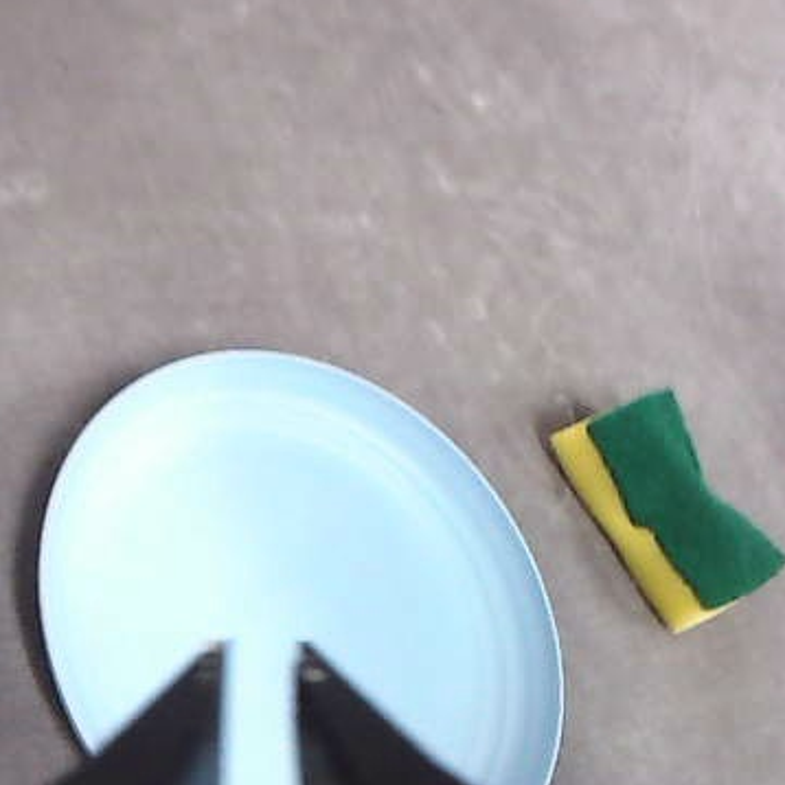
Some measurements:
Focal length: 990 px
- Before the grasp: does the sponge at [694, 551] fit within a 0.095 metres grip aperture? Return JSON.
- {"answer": true}
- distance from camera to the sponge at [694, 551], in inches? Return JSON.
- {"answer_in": 17.0}
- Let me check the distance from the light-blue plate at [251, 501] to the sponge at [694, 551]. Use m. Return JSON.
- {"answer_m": 0.200}
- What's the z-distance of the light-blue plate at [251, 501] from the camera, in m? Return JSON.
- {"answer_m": 0.375}
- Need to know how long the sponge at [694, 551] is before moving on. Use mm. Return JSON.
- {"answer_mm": 98}
